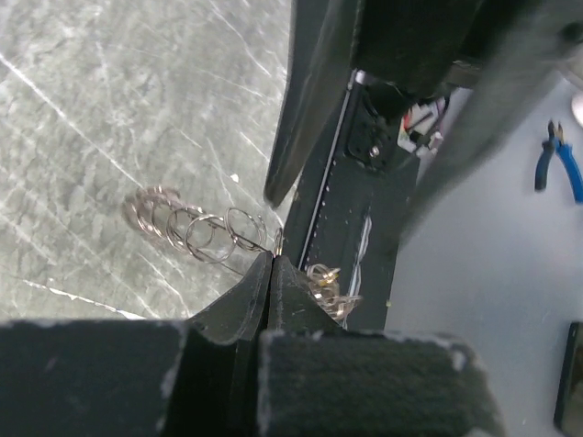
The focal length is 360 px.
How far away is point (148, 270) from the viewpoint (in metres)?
0.352

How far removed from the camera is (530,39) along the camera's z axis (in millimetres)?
94

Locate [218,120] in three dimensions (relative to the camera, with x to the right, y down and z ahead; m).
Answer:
(-0.084, -0.114, 0.418)

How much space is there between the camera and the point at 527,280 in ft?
1.749

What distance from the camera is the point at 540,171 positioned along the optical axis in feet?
1.944

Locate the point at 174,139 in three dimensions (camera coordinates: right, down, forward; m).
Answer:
(-0.128, -0.087, 0.394)

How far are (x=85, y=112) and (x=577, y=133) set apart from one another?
2.660ft

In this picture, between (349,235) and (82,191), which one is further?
(349,235)

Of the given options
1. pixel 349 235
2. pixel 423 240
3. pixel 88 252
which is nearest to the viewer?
pixel 88 252

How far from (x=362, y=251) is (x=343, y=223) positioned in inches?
1.59

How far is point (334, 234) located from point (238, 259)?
12.1cm

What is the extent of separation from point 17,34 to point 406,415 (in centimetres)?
48.3

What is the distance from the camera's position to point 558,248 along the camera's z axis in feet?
1.892

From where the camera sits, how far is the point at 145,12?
16.44 inches

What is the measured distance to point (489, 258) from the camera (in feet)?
1.692

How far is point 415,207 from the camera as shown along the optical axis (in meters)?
0.116

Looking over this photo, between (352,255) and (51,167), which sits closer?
(51,167)
